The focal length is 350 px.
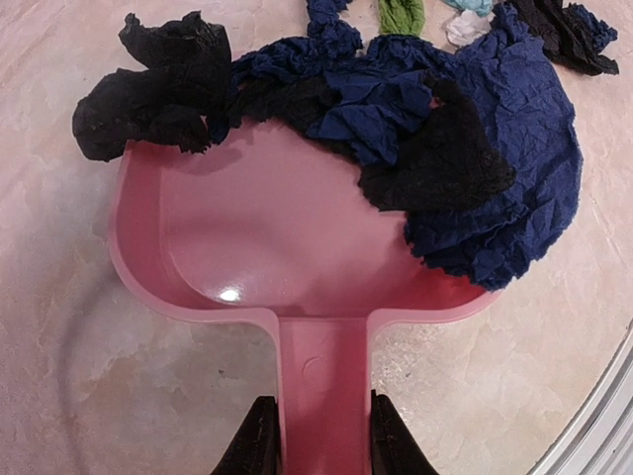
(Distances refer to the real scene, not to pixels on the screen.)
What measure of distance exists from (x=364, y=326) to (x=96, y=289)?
0.12m

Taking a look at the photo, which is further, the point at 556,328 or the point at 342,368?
the point at 556,328

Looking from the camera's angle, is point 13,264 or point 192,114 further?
point 13,264

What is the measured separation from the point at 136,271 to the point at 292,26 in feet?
0.44

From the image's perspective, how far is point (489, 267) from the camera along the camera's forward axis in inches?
3.68

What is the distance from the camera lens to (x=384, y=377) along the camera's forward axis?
135 mm

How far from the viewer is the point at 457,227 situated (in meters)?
0.10

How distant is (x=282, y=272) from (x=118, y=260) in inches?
2.32

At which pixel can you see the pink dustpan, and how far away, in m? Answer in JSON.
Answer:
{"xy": [267, 247], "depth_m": 0.130}

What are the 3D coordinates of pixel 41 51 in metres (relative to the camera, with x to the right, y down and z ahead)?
(-0.166, -0.112, 0.142)

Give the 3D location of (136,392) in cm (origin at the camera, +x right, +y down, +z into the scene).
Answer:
(-7.8, 6.7, 12.8)

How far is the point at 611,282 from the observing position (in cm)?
14.7

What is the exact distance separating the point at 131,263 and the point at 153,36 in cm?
7.4

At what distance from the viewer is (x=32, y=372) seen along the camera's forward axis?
12.4cm

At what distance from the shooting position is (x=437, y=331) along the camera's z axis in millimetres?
138

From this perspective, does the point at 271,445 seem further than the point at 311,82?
No

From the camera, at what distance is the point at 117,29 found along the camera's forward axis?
14.6 cm

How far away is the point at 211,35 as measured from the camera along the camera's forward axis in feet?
0.33
